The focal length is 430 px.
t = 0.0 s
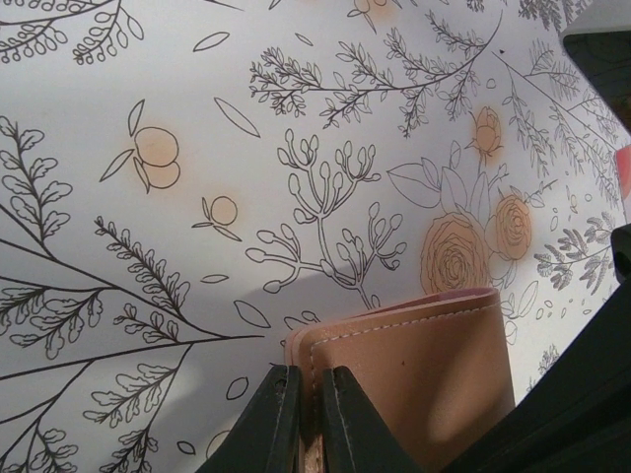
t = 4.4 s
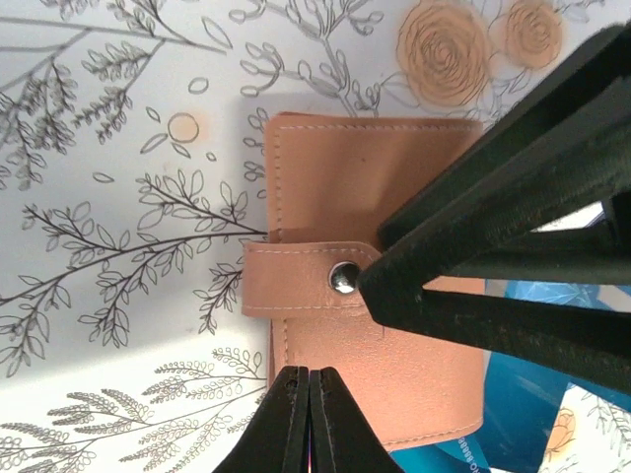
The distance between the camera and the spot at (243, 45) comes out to 13.2 cm.
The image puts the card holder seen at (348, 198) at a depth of 12.8 cm.
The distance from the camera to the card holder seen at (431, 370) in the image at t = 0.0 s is 11.0 cm.
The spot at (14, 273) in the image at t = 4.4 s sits 11.7 cm from the camera.
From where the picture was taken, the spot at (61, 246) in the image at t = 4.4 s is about 12.1 cm away.
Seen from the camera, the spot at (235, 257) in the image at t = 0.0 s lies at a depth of 10.1 cm.
